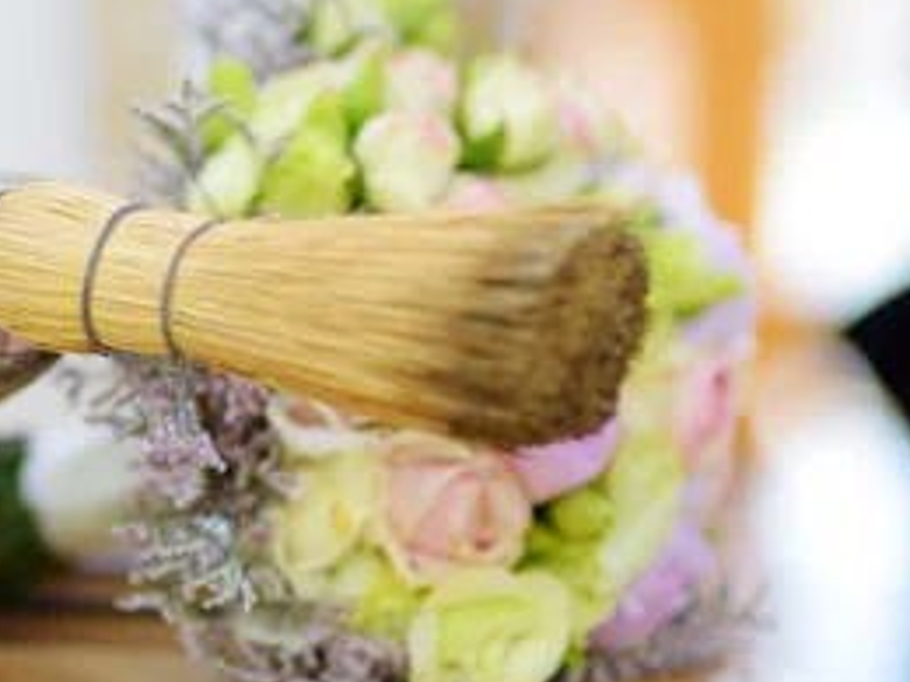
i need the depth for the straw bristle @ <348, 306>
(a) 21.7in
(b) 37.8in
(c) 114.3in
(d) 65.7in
b
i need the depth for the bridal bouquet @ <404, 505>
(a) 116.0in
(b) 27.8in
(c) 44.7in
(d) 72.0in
c
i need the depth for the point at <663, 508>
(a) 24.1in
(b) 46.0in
b
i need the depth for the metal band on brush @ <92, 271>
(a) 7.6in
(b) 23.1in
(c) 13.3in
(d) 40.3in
d
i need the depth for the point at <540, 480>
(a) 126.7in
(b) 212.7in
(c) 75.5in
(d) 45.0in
d
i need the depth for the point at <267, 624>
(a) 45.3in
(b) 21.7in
a
